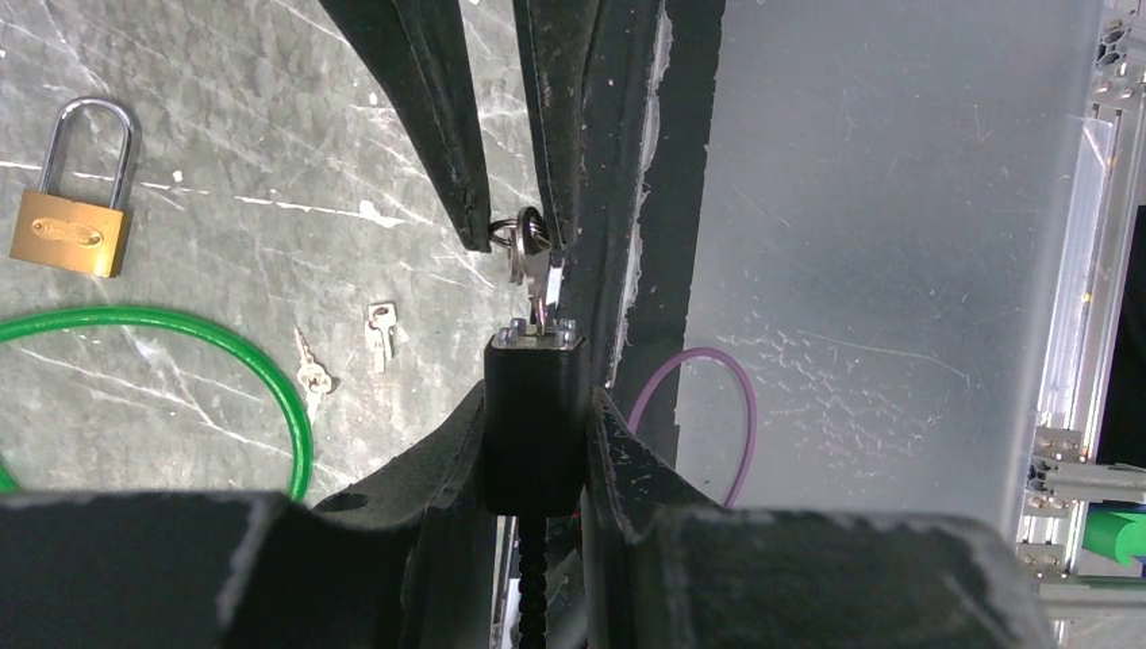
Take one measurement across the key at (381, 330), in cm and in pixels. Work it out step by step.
Real span: about 5.1 cm
Endpoints: (381, 303), (381, 372)
Apparent span = 372 - 303 = 69 px
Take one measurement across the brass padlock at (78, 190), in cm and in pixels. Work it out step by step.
Real span: about 11.5 cm
Endpoints: (63, 267), (98, 98)
Apparent span = sqrt((98 - 63)^2 + (267 - 98)^2) = 173 px
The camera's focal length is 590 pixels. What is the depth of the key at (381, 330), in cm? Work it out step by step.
Depth = focal length * real span / apparent span = 590 * 5.1 / 69 = 43.6 cm
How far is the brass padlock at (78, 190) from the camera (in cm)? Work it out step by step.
Depth = focal length * real span / apparent span = 590 * 11.5 / 173 = 39.2 cm
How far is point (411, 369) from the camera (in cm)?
44.0
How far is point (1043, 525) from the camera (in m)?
0.58
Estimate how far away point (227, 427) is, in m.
0.41
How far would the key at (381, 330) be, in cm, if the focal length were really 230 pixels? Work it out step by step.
Depth = focal length * real span / apparent span = 230 * 5.1 / 69 = 17.0 cm
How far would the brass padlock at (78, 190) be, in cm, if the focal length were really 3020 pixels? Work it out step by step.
Depth = focal length * real span / apparent span = 3020 * 11.5 / 173 = 200.8 cm
